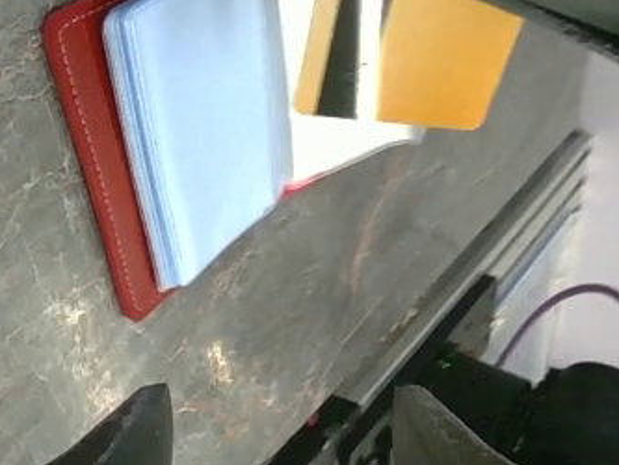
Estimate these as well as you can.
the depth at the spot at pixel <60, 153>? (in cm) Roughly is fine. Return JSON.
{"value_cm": 22}
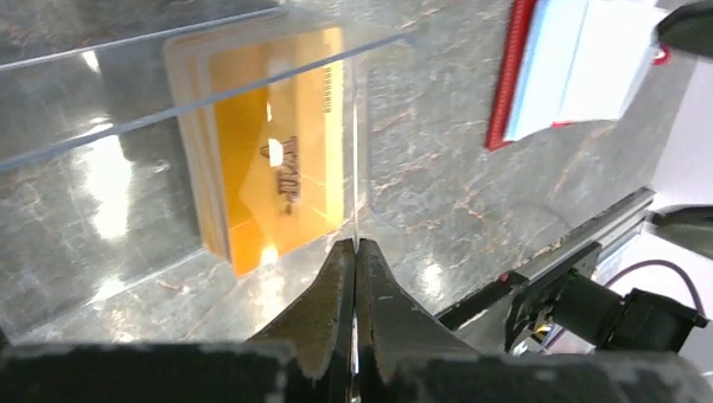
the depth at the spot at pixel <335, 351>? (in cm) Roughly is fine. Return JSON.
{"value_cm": 7}
